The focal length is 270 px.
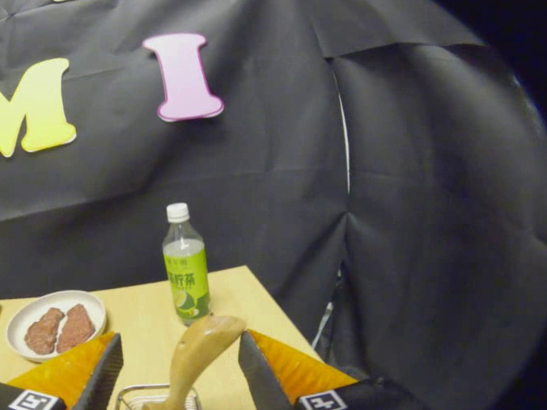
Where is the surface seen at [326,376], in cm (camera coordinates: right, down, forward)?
(3.1, 7.8, 8.7)

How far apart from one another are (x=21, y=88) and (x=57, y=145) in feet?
0.806

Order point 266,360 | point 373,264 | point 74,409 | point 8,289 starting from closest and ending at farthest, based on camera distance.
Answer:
point 74,409 → point 266,360 → point 8,289 → point 373,264

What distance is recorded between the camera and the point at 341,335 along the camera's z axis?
0.865 meters

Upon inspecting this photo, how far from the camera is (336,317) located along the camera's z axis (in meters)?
0.898

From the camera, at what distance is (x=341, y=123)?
76.7cm

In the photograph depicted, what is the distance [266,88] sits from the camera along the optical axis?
681 mm

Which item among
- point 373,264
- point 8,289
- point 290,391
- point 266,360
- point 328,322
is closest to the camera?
point 290,391

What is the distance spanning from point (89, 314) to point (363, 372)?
945 millimetres

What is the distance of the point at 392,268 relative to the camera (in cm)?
70.0

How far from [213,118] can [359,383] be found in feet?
2.205

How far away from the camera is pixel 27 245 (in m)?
0.426

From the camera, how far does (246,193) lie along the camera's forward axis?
697 millimetres

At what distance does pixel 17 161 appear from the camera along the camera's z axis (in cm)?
39.7

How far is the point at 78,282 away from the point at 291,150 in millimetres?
731

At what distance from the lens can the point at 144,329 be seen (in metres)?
0.339

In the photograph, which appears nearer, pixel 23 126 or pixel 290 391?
pixel 290 391

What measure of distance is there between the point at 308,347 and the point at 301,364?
285mm

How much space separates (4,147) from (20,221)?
0.778ft

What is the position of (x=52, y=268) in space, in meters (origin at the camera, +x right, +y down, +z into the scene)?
(-0.563, 0.182, 0.469)

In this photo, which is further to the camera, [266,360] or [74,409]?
[266,360]

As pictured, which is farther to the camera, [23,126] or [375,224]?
[375,224]

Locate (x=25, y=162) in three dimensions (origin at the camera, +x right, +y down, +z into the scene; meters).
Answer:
(-0.582, -0.150, 0.410)
